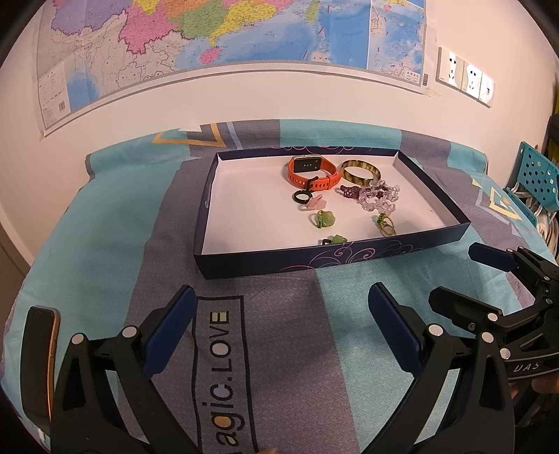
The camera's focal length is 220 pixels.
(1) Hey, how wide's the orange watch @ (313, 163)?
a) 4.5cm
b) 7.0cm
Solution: b) 7.0cm
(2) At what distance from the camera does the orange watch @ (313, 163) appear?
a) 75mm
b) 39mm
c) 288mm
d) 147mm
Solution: c) 288mm
